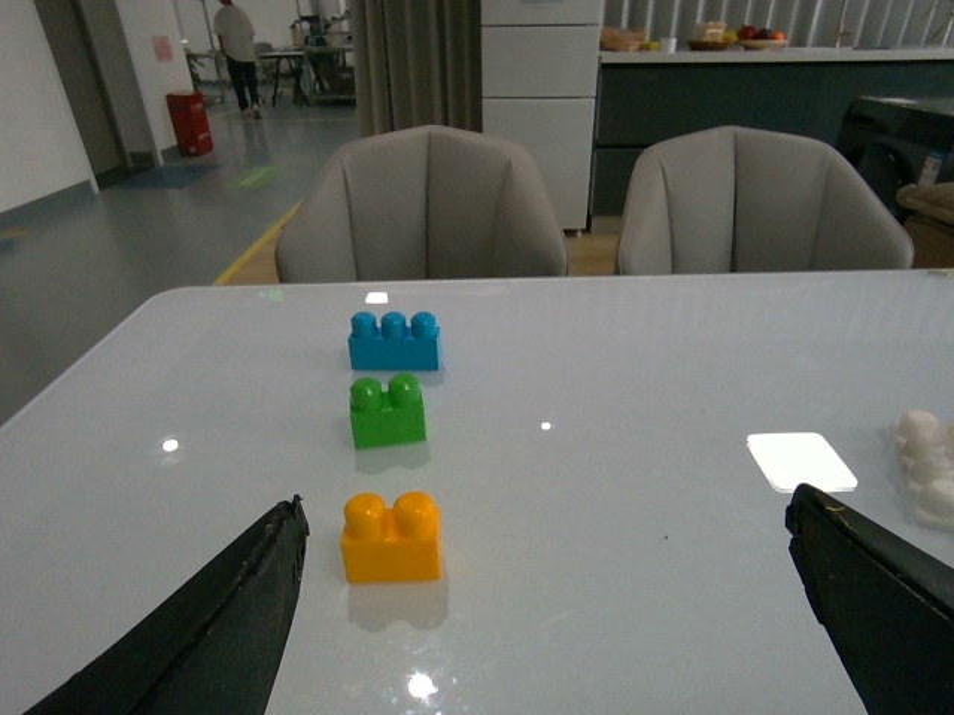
Input: Quick sanity check: is the block at pixel (389, 544) closer than 600 millimeters to the end effector tips? Format: JSON
Output: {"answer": true}
